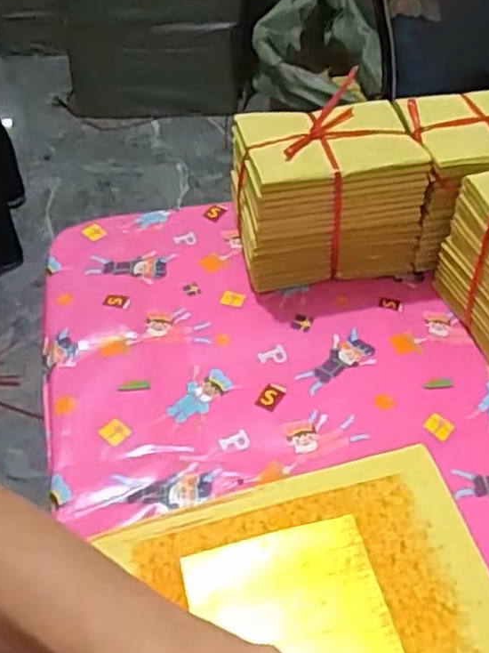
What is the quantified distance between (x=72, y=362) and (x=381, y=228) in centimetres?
29.8

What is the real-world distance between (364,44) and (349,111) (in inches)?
36.68

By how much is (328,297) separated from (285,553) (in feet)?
0.937

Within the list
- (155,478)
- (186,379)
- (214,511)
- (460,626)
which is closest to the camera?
(460,626)

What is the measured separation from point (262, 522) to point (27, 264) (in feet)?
4.871

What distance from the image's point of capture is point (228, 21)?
1.987 metres

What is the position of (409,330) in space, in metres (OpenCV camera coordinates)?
(0.152, 0.004, 0.626)

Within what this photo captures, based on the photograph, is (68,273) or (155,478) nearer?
(155,478)

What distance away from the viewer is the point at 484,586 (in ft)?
1.356

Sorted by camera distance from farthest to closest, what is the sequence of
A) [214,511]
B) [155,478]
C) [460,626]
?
1. [155,478]
2. [214,511]
3. [460,626]

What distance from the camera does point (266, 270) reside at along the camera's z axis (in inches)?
25.46

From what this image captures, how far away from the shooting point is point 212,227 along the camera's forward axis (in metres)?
0.726

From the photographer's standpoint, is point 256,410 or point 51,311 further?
point 51,311

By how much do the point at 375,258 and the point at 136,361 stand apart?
0.243 m

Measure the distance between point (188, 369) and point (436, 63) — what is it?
0.965 m

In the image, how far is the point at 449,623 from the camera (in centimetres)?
40.2

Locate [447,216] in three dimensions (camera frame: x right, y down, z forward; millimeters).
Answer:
(193, -104, 633)

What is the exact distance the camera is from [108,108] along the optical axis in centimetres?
221.8

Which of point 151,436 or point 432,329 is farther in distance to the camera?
point 432,329

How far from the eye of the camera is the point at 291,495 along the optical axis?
1.499ft

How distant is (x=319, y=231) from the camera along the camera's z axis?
620 mm

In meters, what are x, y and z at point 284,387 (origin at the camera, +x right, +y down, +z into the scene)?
(0.035, 0.051, 0.594)

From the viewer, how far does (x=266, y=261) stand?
0.638 m
